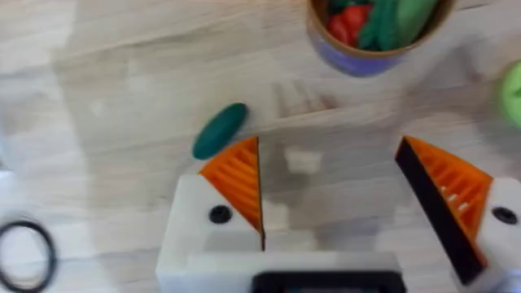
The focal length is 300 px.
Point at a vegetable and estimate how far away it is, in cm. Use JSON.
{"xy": [220, 129], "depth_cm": 36.3}
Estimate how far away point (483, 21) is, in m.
0.37
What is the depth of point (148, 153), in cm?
41.3
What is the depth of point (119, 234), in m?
0.41
